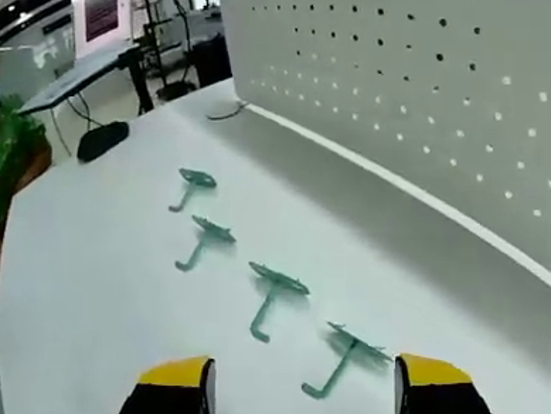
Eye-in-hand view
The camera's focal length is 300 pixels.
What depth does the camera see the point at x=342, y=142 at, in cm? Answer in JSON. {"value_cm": 30}
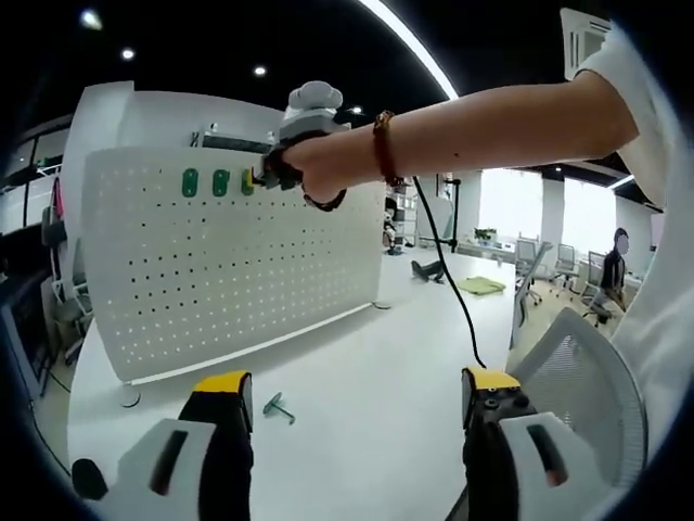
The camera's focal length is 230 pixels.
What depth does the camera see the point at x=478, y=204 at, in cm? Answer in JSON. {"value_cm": 485}
